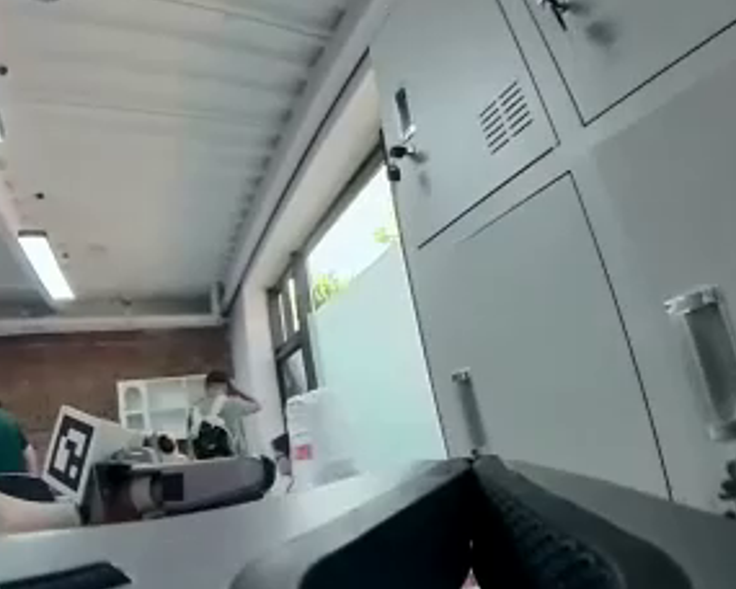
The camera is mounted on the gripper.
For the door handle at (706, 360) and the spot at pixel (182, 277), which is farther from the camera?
spot at pixel (182, 277)
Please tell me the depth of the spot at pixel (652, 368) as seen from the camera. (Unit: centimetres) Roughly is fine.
25
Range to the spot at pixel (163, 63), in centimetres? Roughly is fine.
177
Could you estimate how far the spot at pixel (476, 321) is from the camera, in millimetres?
441
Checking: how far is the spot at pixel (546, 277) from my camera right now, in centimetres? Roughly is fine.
35
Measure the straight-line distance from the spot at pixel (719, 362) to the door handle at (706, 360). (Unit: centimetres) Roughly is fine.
1
